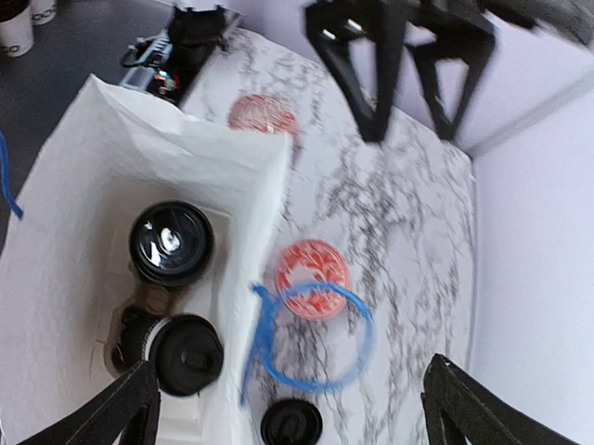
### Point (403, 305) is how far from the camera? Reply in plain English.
The camera's distance to point (403, 305) comes out to 21.9 inches.

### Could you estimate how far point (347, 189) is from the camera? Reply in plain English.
Point (347, 189) has a depth from the camera of 23.0 inches.

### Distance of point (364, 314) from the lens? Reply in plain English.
Point (364, 314) has a depth from the camera of 20.1 inches.

